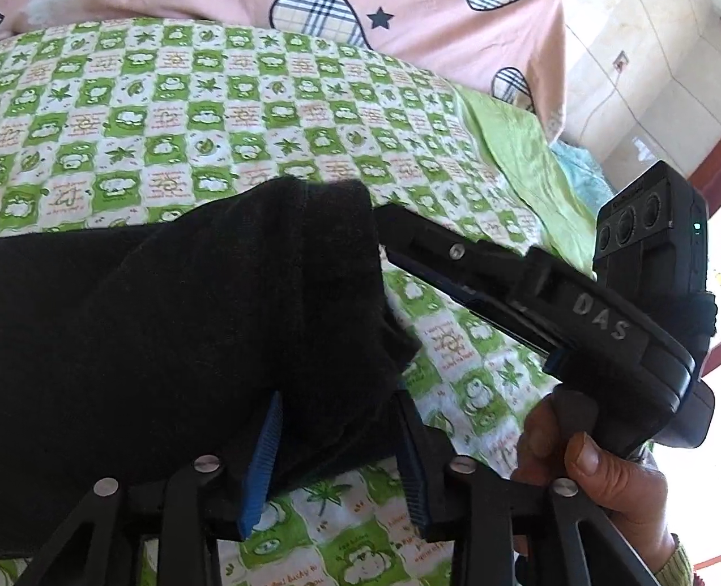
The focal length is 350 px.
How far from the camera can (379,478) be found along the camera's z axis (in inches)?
6.97

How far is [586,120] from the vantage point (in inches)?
42.48

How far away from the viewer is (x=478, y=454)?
0.20 metres

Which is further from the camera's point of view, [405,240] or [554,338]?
[405,240]

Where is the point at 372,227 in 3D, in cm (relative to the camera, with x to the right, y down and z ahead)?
(0.4, -2.3, 12.4)

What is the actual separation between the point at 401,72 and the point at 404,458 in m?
0.55

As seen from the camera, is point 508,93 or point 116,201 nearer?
point 116,201

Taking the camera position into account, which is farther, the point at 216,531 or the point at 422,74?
the point at 422,74

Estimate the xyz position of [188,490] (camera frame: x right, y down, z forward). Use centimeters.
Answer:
(-3.8, 4.4, 6.2)

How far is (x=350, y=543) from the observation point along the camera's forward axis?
152 millimetres

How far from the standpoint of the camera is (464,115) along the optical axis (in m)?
0.51

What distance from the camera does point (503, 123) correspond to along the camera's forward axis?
580 mm

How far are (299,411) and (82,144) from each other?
283 mm

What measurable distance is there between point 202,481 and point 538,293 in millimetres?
103

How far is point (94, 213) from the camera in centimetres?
18.4

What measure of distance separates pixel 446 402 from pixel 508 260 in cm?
13.4

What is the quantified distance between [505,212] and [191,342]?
392 millimetres

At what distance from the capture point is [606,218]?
16.2cm

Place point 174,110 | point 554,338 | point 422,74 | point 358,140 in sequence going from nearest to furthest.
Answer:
point 554,338, point 174,110, point 358,140, point 422,74

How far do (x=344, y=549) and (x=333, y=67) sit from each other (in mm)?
507

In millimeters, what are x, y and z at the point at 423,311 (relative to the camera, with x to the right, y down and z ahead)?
(47, 13, 253)

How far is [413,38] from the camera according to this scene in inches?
19.09

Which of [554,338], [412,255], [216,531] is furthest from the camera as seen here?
[412,255]
